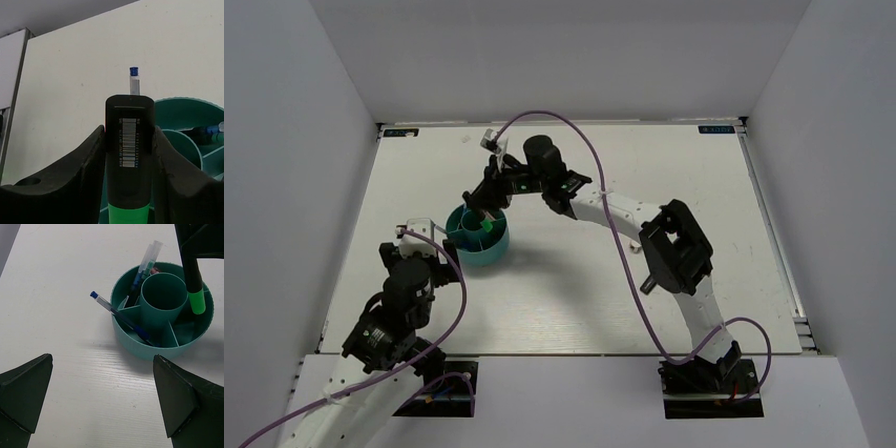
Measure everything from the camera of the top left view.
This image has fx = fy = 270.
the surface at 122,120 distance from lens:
132 mm
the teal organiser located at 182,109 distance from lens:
264 mm
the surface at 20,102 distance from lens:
493 mm
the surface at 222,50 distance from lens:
367 mm
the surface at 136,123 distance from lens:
132 mm
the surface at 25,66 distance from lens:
536 mm
